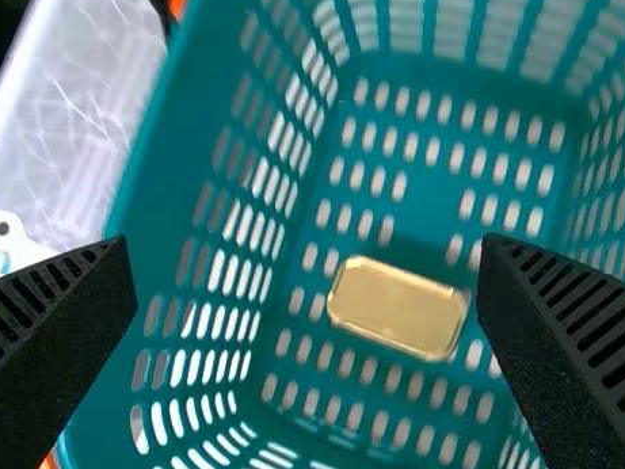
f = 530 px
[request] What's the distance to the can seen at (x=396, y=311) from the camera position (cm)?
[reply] 36.0 centimeters
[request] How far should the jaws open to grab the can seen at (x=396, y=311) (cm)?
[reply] 5.2 centimeters
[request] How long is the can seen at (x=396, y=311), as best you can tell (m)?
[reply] 0.091 meters
